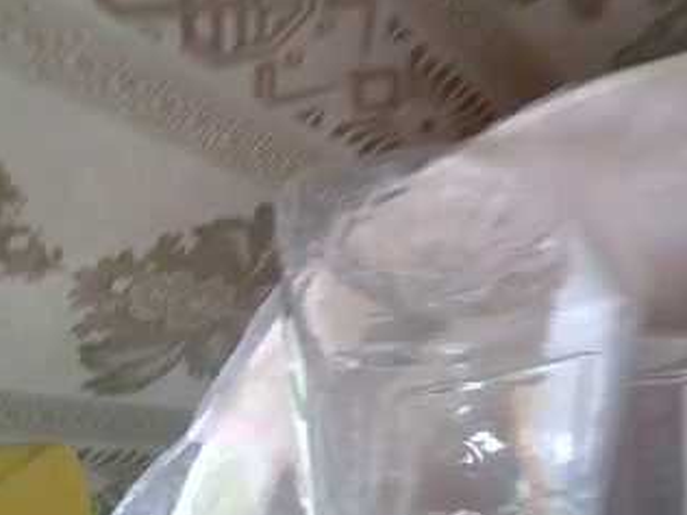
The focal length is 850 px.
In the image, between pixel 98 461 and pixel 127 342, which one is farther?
pixel 98 461

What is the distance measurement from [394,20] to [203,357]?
10.9cm

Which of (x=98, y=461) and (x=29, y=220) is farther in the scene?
(x=98, y=461)

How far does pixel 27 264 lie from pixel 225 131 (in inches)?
1.88

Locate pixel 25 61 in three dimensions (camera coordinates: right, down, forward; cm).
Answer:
(-5.3, -3.3, 15.0)

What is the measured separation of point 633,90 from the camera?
0.531 feet

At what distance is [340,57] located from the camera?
0.594 ft

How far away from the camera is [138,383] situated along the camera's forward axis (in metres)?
0.24

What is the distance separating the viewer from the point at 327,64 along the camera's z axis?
181 mm

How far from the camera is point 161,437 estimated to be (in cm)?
26.0

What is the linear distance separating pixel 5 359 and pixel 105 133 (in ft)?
0.21

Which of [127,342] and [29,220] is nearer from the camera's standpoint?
[29,220]

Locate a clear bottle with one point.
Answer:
(438, 450)

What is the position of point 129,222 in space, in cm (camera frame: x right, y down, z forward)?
(-4.5, -0.8, 19.0)

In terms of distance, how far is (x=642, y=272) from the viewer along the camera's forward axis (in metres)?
0.24

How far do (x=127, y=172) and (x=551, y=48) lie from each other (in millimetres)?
108

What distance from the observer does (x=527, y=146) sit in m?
0.18

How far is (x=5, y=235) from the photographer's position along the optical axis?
0.18 m
